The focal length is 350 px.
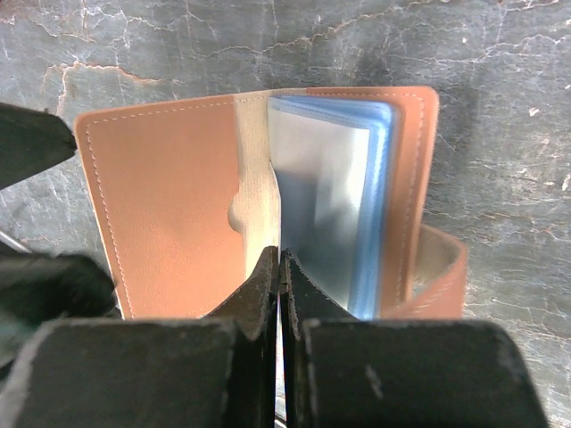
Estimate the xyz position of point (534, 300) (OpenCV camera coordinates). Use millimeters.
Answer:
(100, 34, 137)

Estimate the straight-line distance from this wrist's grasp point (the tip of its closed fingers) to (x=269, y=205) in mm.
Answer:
27

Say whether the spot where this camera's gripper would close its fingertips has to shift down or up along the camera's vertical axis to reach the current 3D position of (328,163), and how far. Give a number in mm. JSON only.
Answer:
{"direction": "up", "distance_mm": 35}

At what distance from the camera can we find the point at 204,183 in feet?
0.524

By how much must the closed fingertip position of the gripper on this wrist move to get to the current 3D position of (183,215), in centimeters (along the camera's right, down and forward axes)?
(-4.5, -1.8, 1.4)

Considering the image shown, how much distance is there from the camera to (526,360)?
0.481ft

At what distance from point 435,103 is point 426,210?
0.059 meters

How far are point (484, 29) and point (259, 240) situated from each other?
0.126 m

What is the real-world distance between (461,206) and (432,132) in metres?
0.053

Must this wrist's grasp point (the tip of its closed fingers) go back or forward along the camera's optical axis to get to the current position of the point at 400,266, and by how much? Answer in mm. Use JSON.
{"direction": "back", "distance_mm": 37}

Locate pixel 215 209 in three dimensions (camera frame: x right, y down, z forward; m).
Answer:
(-0.033, -0.003, 0.167)

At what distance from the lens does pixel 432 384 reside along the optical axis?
3.1 cm

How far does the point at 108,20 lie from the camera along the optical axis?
0.187m

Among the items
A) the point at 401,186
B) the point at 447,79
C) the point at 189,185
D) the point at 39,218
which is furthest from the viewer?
the point at 39,218

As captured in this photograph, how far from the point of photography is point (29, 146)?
4.22 inches

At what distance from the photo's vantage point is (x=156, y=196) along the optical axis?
15.6 cm

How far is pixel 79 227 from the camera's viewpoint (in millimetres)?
265

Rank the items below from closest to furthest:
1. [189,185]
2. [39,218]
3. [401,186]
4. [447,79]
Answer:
[401,186]
[447,79]
[189,185]
[39,218]

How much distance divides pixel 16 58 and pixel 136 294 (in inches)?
7.50

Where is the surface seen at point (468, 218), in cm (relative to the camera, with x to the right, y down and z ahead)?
(7.4, 0.1, 13.9)

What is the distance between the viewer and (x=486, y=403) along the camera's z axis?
0.030m

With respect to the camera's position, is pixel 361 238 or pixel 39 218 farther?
pixel 39 218

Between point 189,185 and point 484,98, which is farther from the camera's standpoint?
point 189,185

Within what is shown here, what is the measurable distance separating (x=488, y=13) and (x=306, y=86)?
0.227 feet

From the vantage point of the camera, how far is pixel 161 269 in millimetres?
171
